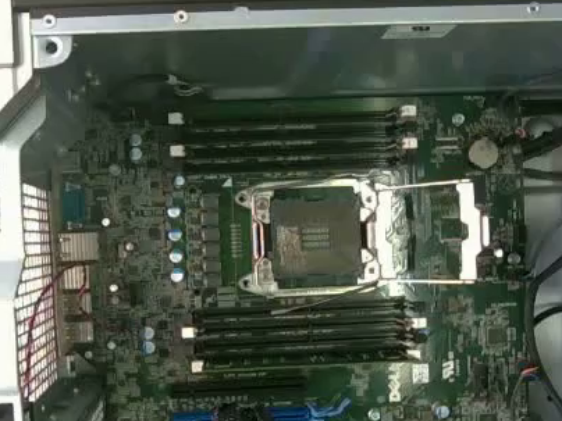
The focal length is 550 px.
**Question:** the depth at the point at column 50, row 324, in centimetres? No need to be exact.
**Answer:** Along the camera's viewing axis, the point at column 50, row 324 is 29 cm out.

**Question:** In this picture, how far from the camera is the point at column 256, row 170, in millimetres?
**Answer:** The range from the camera to the point at column 256, row 170 is 362 mm.

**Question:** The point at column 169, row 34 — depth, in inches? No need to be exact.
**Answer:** Looking through the camera, the point at column 169, row 34 is about 9 in away.

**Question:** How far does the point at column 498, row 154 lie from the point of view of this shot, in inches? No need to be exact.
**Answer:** Along the camera's viewing axis, the point at column 498, row 154 is 15 in out.

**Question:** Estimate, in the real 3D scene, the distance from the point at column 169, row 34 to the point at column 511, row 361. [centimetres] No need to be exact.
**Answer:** The direct distance between the point at column 169, row 34 and the point at column 511, row 361 works out to 31 cm.

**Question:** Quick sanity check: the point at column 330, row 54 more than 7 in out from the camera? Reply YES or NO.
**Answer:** YES.

